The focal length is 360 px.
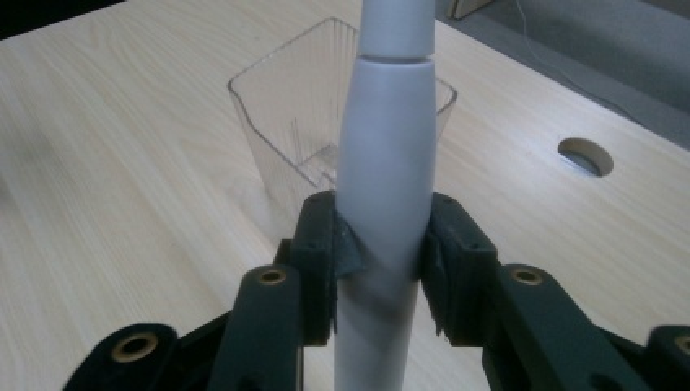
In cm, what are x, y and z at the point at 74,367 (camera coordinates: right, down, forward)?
(-16.9, 10.8, 22.0)

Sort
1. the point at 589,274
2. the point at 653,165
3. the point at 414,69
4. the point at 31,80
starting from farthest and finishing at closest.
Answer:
the point at 31,80 > the point at 653,165 > the point at 589,274 > the point at 414,69

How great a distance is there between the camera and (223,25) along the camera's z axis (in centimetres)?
44.3

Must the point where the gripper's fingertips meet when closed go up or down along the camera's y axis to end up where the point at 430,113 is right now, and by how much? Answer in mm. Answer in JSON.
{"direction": "up", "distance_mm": 25}

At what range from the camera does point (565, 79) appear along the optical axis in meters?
1.36

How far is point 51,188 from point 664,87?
1850 millimetres

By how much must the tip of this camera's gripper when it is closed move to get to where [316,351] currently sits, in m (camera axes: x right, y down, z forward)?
(-0.027, 0.094, 0.116)

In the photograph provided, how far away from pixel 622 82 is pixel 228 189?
64.45 inches

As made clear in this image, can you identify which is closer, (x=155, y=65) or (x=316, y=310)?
(x=316, y=310)

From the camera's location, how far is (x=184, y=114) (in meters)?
0.35

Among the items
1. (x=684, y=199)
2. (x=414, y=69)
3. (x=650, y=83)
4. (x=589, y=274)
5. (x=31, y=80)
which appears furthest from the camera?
(x=650, y=83)

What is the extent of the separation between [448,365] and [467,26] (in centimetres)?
164.3

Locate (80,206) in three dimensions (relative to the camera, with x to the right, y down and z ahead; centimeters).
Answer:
(-21.5, 0.9, 28.6)

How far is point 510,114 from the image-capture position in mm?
362

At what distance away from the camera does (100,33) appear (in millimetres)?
428

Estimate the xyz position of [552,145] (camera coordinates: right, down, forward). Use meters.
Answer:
(0.200, -0.047, 0.338)

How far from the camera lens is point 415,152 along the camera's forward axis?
0.08 m

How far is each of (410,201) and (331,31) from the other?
0.20 m

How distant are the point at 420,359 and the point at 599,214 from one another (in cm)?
19.9

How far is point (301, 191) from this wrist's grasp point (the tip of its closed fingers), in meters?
0.12

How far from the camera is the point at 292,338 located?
0.05 metres

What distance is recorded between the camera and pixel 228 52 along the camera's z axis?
1.345ft

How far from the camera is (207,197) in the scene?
29.3 cm

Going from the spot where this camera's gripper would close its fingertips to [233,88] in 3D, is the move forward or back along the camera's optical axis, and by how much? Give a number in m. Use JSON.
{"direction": "forward", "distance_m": 0.108}

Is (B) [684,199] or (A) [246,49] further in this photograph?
(A) [246,49]

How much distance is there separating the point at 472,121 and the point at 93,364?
1.174 feet

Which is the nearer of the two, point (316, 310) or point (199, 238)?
point (316, 310)
